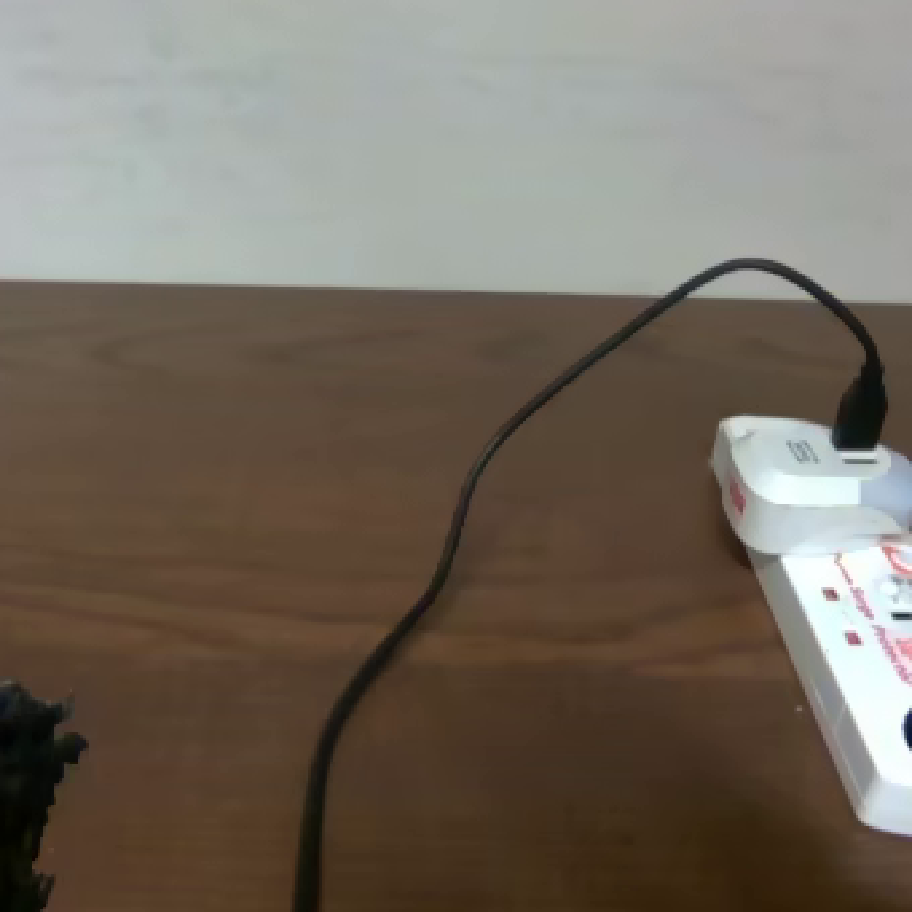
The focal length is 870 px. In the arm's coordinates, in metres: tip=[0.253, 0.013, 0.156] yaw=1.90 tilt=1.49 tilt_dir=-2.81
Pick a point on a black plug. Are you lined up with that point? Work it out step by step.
Black plug: at (865, 403)
Going straight down, the gripper lands: below the image
Error right in the image ≈ 0.160 m
Error up in the image ≈ 0.233 m
Image right, in the arm's axes = (cos(yaw), sin(yaw)) = (cos(1.90), sin(1.90)) = (-0.323, 0.946)
Image up, in the arm's axes = (-sin(yaw), cos(yaw)) = (-0.946, -0.323)
Move = error right × image right + error up × image up = 0.160 × (-0.323, 0.946) + 0.233 × (-0.946, -0.323) = (-0.272, 0.076) m
Goal = tip + move = (0.253, 0.013) + (-0.272, 0.076) = (-0.019, 0.089) m
Distance to move = √((-0.272)² + 0.076²) = 0.282 m
Lined up (within 0.02 m)? 0.282 ≥ 0.02, so no
